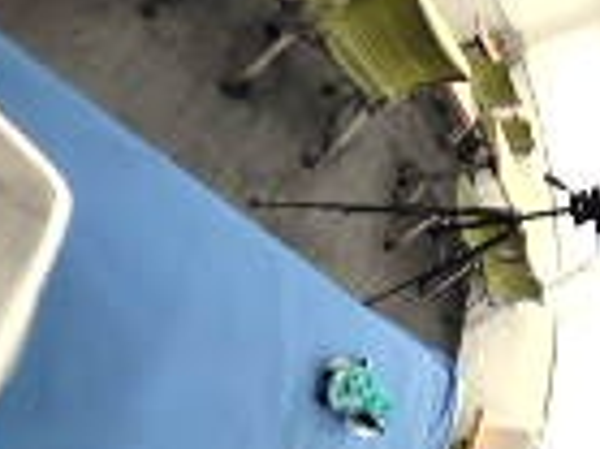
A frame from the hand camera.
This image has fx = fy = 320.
Relative to the camera, the spot at pixel (45, 23) sits at a depth of 32.8 inches.
The distance from the camera to the spot at pixel (19, 10) comes out to 29.9 inches.
From the spot at pixel (295, 429) to the spot at pixel (19, 10) it is 59.3 inches.
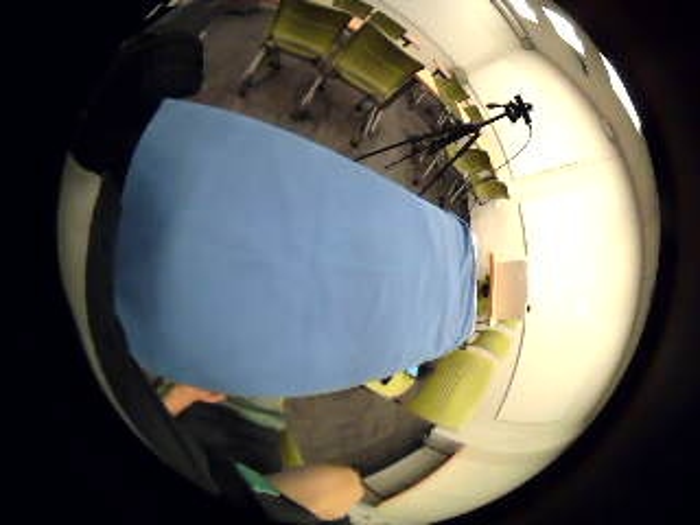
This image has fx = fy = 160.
Relative to the camera, the spot at pixel (283, 309) sits at a depth of 8.8 inches.
The distance from the camera to the spot at pixel (272, 202) comes out to 9.1 inches.
From the spot at pixel (331, 167) to the spot at pixel (375, 305) it is 11.1 inches.
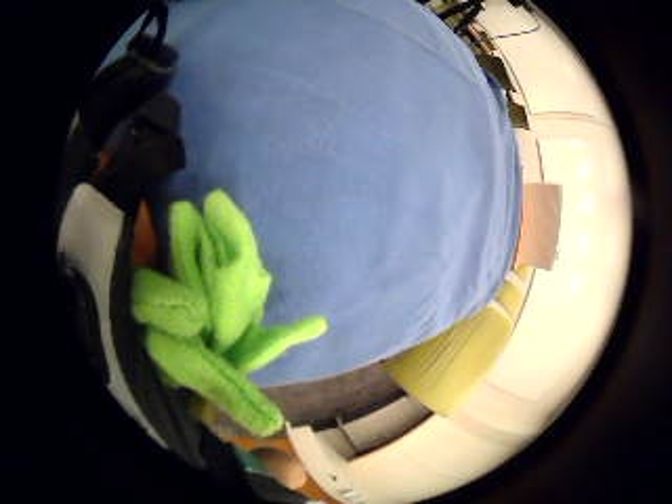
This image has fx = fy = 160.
Relative to the camera, the spot at pixel (397, 185) sits at a depth of 2.7 inches.
The distance from the camera to the spot at pixel (431, 154) comes out to 2.9 inches.
From the spot at pixel (391, 103) to the spot at pixel (397, 185) it is 1.7 inches.
